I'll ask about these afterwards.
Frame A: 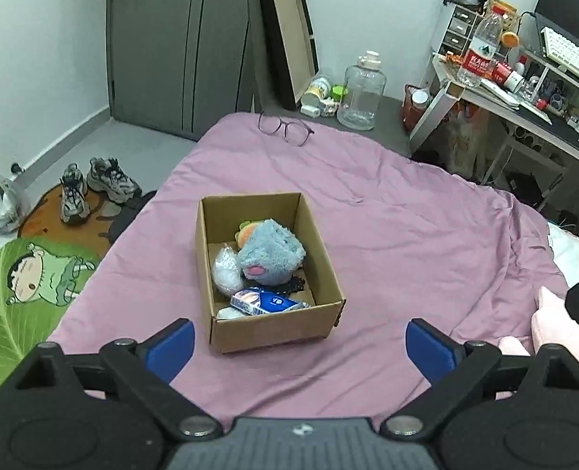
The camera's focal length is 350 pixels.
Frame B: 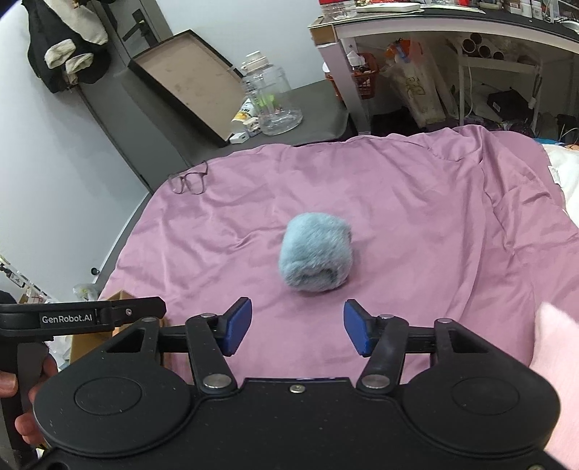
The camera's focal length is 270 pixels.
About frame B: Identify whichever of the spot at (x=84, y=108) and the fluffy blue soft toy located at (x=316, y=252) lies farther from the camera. spot at (x=84, y=108)
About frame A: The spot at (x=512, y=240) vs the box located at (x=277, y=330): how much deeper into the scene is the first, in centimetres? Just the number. 29.1
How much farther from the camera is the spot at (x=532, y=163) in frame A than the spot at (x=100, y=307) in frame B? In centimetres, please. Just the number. 104.7
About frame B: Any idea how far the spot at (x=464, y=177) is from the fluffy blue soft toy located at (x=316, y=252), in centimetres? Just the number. 24.8
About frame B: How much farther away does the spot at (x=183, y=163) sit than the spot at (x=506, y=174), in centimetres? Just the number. 104.6
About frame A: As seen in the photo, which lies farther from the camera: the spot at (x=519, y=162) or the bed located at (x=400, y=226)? spot at (x=519, y=162)
